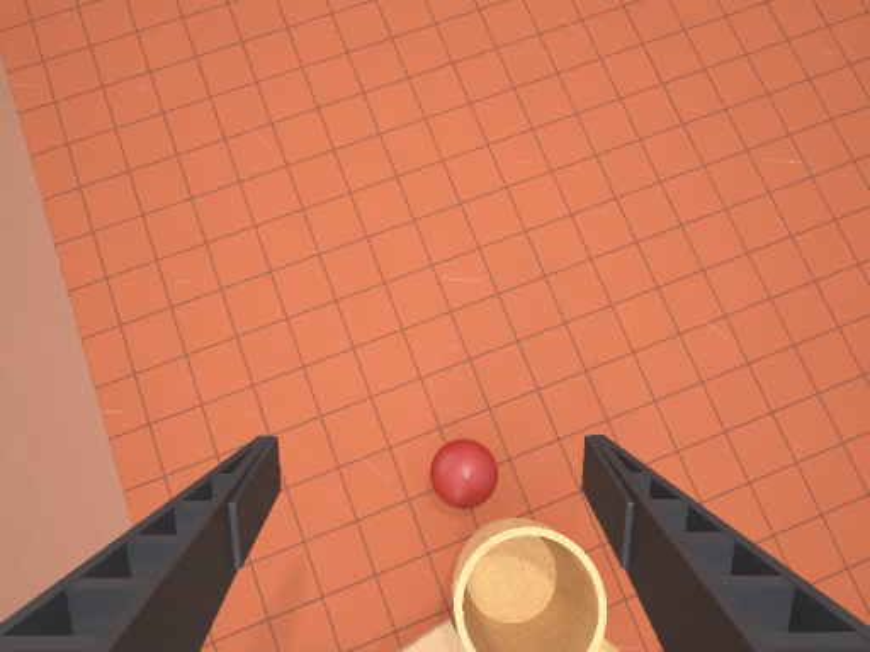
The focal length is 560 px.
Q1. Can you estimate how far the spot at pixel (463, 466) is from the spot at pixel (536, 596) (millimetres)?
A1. 97

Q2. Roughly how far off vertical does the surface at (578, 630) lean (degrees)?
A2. 2

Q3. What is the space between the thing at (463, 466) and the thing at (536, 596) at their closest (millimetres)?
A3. 11

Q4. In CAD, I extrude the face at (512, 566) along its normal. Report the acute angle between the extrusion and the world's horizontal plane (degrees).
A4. 90

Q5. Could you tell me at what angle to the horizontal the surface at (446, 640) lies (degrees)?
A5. 0

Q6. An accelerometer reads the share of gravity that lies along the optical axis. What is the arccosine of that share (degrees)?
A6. 11

